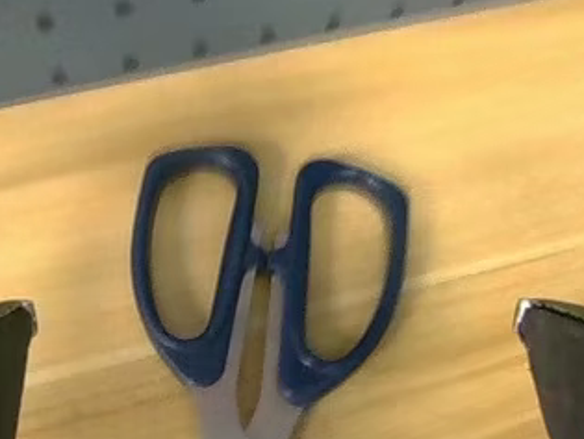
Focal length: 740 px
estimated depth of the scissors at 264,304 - 0.212 m
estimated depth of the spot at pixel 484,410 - 0.201 m
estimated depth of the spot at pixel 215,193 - 0.229 m
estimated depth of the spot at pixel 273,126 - 0.242 m
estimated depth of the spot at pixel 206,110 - 0.244 m
